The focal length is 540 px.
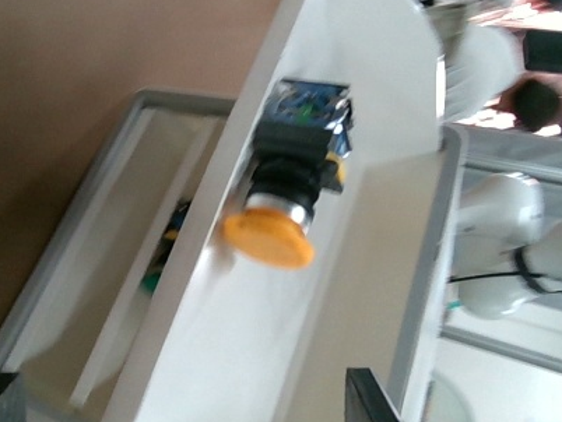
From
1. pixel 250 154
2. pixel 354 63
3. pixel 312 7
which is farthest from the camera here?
pixel 354 63

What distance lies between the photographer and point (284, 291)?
33.5 centimetres

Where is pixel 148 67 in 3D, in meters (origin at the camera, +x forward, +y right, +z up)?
(0.497, -0.125, 0.136)

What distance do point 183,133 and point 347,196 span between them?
0.531ft

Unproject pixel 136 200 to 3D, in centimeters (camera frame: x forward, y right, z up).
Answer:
(45.4, -12.4, 0.9)

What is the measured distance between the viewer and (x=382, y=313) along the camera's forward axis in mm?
360

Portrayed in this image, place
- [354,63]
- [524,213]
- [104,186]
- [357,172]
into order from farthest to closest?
[524,213] > [104,186] > [357,172] > [354,63]

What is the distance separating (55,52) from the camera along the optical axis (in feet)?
1.257

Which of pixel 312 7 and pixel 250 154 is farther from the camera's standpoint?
pixel 312 7

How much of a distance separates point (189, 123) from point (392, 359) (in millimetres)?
258

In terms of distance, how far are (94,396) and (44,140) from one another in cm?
19.2

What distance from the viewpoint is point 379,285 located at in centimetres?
37.1

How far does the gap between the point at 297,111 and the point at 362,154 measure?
0.173 metres

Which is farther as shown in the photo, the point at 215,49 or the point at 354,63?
the point at 215,49

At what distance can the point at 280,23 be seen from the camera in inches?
9.75

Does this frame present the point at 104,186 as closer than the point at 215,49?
Yes

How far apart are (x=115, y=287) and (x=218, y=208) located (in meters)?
0.246

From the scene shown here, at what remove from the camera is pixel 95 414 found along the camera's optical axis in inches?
14.46

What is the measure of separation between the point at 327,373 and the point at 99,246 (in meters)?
0.213

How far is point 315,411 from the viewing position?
1.150 ft

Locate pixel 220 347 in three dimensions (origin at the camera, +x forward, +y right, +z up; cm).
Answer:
(26.2, -3.0, -6.5)

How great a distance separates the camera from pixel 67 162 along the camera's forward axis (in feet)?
1.395

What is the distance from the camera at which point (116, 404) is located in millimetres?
183
